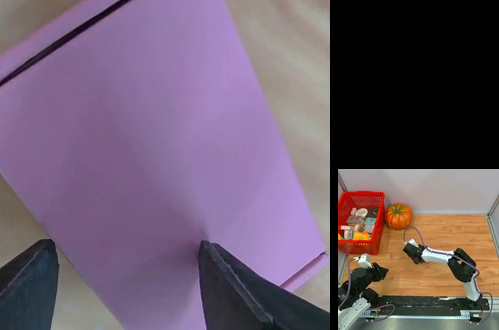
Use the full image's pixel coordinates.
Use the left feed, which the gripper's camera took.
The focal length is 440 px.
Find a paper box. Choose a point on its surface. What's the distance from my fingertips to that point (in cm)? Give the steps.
Where the fingertips would meet: at (113, 254), depth ≈ 14.9 cm
Paper box: at (142, 153), depth ≈ 13.4 cm
Forward = object depth − fingertip depth = 13.4 − 14.9 = -1.5 cm
Right of the fingertips ≈ 0.9 cm
Down from the fingertips ≈ -3.2 cm
Straight-line distance = √(forward² + right² + down²) = √((-1.5)² + 0.9² + (-3.2)²) = 3.6 cm
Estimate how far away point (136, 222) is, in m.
0.141
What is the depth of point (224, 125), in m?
0.139
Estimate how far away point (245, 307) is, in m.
0.092
